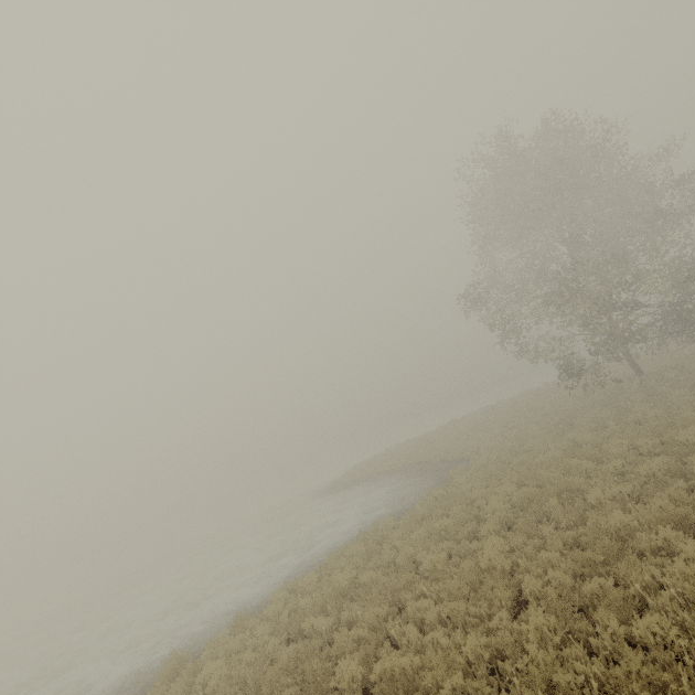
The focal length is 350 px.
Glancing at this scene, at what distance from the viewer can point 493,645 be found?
241 inches

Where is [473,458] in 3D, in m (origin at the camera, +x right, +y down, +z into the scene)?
(6.75, 5.96, 18.90)

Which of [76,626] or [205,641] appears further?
[76,626]

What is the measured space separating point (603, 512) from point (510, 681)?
15.2 ft

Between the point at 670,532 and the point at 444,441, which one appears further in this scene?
the point at 444,441

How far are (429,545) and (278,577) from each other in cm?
709

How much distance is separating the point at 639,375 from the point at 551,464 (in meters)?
13.7

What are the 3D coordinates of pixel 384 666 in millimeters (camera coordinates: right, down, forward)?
(639, 5546, 6131)

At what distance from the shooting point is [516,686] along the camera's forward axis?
5.15m

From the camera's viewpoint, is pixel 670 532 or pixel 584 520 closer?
pixel 670 532

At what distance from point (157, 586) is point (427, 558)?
19.9 m

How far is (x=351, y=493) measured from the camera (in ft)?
82.1

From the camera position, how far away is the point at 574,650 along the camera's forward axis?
5310 mm

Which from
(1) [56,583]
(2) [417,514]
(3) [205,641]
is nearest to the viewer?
(3) [205,641]

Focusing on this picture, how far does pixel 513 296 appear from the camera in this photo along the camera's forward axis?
24138mm

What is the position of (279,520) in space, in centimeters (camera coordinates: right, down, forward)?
(-497, 1266, 2583)

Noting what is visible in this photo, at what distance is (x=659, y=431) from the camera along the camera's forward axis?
39.7ft

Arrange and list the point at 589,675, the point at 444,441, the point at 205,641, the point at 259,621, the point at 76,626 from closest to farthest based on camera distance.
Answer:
the point at 589,675, the point at 259,621, the point at 205,641, the point at 76,626, the point at 444,441

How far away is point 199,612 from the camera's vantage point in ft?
46.3

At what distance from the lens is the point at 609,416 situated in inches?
657

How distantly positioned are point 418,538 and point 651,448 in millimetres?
7815

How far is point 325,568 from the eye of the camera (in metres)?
12.2
